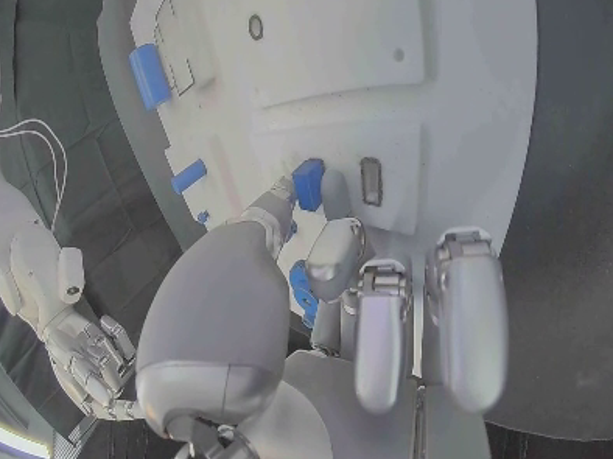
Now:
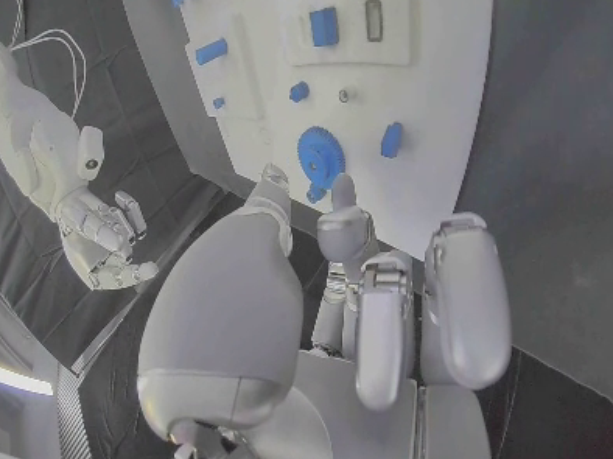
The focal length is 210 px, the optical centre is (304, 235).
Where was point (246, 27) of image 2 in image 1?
[224, 150]
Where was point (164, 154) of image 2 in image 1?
[155, 225]
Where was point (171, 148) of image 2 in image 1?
[163, 218]
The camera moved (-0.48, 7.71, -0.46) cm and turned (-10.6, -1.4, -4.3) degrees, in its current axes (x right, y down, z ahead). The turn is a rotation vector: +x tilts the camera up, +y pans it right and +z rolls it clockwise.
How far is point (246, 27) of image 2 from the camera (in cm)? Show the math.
In image 1: (224, 150)
Lens distortion: too large to triangulate
Depth by eye ≈ 18.6 cm
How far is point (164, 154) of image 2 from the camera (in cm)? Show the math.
In image 1: (155, 225)
Lens distortion: too large to triangulate
Depth by eye ≈ 106.0 cm
